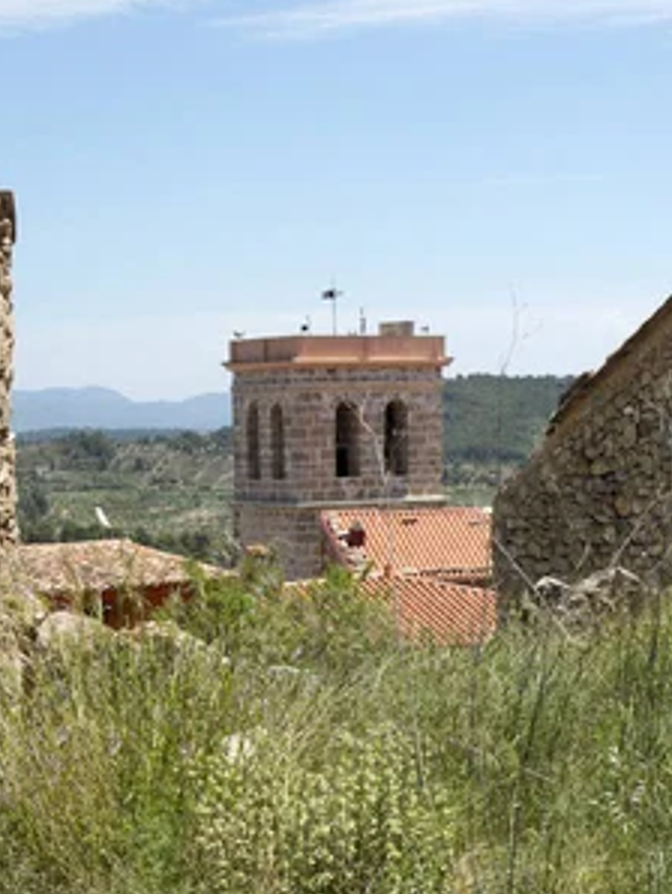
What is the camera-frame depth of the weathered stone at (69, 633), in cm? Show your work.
Edges: (35, 633), (113, 633)
True size across the view ≈ 25.6 cm
Size in the image = 113 - 35 = 78 px
Focal length ≈ 1960 px
Distance = focal length × true size / size in the image = 1960 × 25.6 / 78 = 643.3 cm
